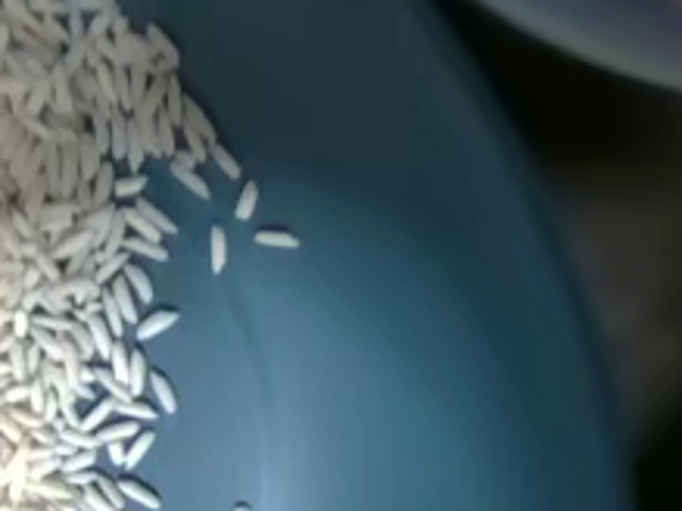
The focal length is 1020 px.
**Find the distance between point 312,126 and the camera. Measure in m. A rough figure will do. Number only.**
0.13

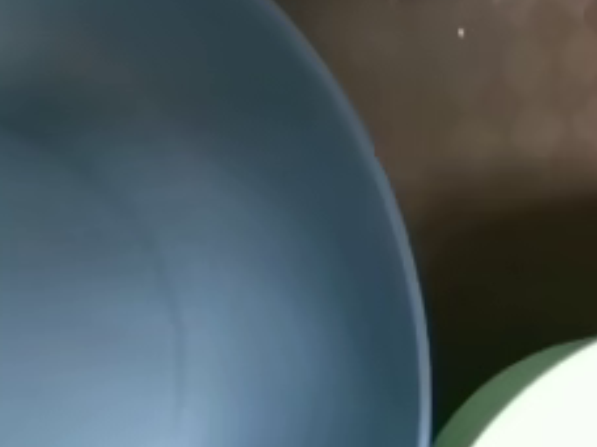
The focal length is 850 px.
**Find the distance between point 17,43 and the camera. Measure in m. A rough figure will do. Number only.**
0.18

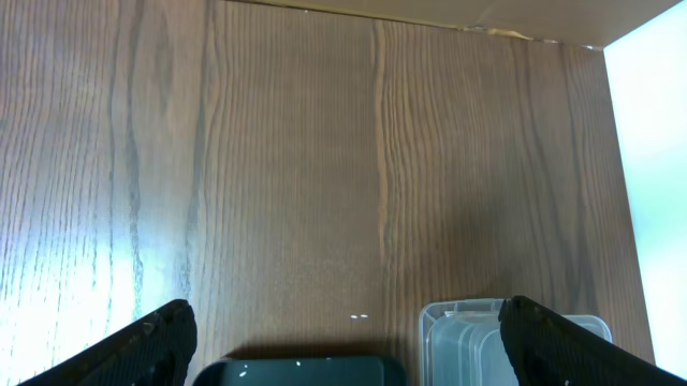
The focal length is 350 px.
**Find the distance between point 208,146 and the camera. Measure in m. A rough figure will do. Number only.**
0.36

